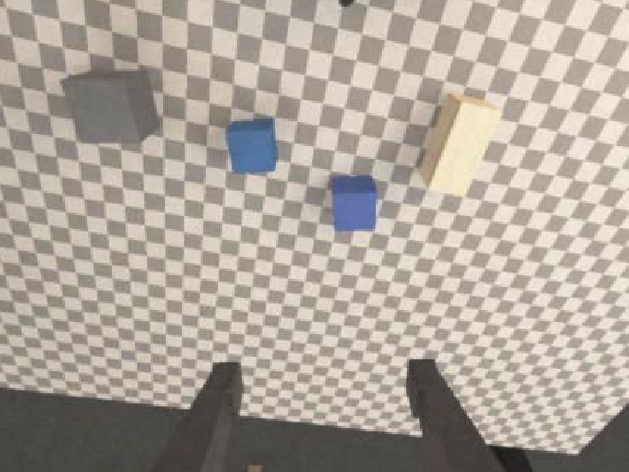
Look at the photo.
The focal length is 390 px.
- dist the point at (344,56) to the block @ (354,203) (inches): 5.3
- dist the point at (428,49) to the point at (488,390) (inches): 20.0
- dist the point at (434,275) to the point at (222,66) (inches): 13.1
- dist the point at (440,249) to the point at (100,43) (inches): 15.9
